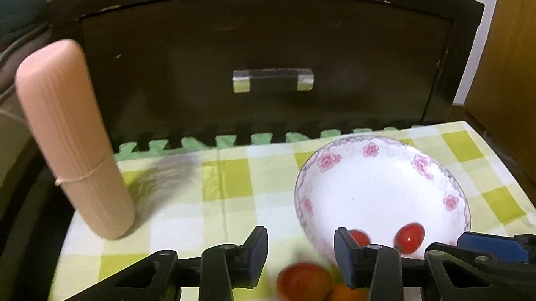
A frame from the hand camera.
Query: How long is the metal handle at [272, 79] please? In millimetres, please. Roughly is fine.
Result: Roughly 91 millimetres.
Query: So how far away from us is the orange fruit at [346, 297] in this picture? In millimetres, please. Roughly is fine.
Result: Roughly 204 millimetres.
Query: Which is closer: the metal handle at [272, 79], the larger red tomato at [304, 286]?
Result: The larger red tomato.
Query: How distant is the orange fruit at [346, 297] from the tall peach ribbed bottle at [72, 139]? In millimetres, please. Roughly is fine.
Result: Roughly 239 millimetres.
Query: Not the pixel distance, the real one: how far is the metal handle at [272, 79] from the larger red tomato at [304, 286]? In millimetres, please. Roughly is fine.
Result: Roughly 217 millimetres.
